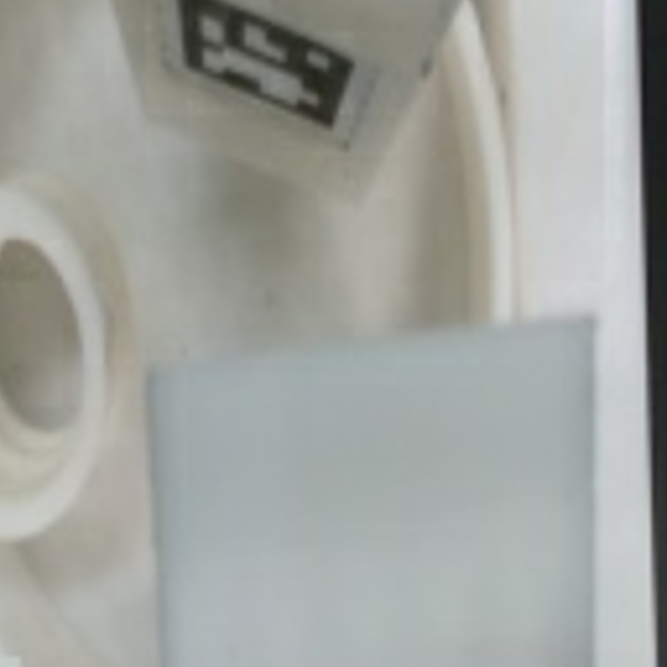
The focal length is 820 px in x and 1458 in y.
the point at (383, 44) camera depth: 8.2 cm
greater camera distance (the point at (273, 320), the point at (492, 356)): The point at (273, 320)
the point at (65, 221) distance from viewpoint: 13.2 cm
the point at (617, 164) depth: 13.7 cm
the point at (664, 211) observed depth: 17.0 cm
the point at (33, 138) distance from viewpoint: 15.0 cm
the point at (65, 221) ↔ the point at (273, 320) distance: 4.1 cm
